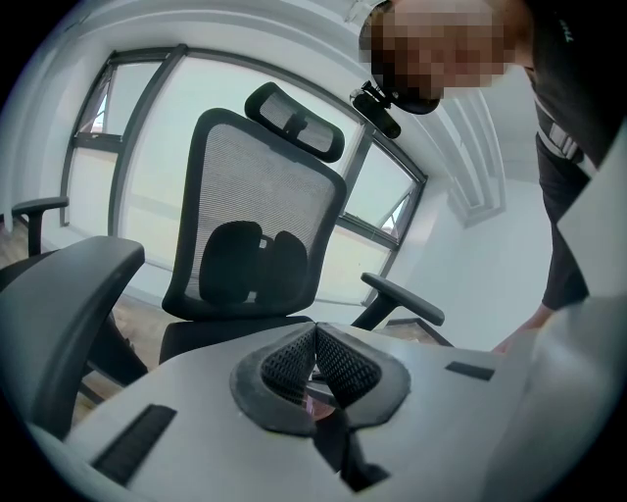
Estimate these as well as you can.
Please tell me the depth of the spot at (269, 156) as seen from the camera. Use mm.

I'd say 389mm.

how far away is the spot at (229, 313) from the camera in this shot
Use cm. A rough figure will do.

Looks like 39cm.

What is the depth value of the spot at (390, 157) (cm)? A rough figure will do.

The spot at (390, 157) sits about 122cm away.

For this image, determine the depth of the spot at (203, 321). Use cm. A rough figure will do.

Roughly 35cm from the viewpoint.

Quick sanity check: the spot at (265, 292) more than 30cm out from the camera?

Yes.

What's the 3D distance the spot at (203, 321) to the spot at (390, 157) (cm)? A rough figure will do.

~178cm

